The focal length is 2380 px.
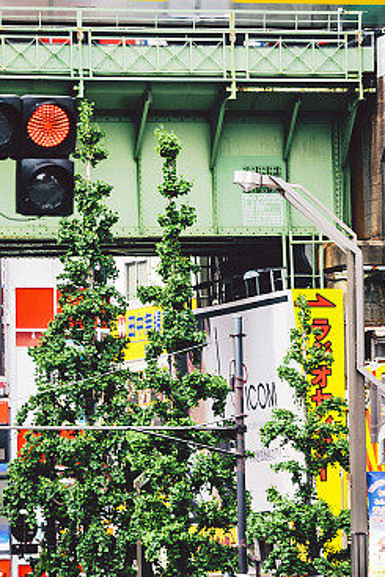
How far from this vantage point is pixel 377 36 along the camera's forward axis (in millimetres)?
55352

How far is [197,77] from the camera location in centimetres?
5217

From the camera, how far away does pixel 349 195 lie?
182 ft

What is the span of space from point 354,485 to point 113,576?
9540 mm

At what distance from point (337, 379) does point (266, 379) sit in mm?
3208

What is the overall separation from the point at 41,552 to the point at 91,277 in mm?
6029

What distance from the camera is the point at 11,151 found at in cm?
1346

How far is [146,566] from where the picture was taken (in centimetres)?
5051

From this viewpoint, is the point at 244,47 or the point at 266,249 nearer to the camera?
the point at 244,47

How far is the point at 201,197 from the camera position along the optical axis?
175 feet

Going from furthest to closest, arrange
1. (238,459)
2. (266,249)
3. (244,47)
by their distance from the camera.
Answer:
(266,249), (244,47), (238,459)

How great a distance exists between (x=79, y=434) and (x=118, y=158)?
6581mm

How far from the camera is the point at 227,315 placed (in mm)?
64633

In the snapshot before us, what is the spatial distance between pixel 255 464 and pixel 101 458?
43.9ft

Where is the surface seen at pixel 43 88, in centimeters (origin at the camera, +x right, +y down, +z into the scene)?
(-328, -438, 5255)

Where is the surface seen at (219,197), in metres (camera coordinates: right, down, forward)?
(0.60, -2.05, 53.52)

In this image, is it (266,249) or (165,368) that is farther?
(266,249)

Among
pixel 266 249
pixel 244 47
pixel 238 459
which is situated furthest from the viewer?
pixel 266 249

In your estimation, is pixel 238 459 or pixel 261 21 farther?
pixel 261 21

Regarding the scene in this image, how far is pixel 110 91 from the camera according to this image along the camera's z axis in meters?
52.5

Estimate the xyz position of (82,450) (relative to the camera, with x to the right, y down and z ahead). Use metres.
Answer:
(-2.32, 3.41, 50.18)

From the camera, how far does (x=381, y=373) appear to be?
2216 inches

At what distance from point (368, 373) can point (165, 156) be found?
845 cm
